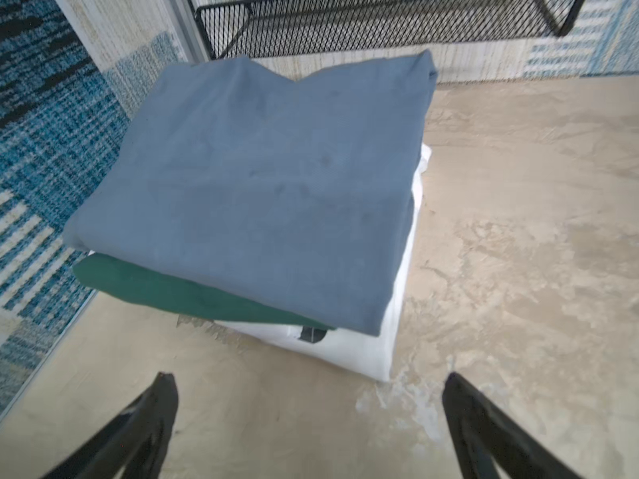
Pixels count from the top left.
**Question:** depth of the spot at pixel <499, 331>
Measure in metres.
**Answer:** I'd estimate 0.168 m.

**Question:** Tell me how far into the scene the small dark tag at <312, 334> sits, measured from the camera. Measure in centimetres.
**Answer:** About 15.7 cm from the camera.

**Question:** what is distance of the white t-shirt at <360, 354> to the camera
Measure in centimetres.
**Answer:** I'd estimate 15.3 cm.

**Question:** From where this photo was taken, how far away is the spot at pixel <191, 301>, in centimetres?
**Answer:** Approximately 16.2 cm.

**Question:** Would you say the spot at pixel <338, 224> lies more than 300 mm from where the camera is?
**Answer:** no

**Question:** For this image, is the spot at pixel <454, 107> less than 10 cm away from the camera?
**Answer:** no

